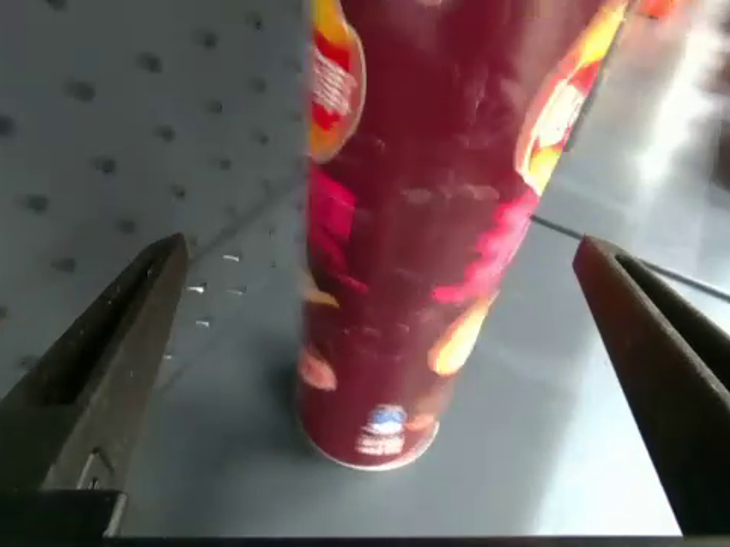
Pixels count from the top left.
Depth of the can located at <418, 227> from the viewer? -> Roughly 115 mm.
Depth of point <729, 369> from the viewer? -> Roughly 88 mm.
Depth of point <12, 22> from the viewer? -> Roughly 109 mm.
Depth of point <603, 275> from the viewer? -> Roughly 117 mm.
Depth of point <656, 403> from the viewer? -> Roughly 96 mm.
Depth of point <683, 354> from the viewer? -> Roughly 89 mm.
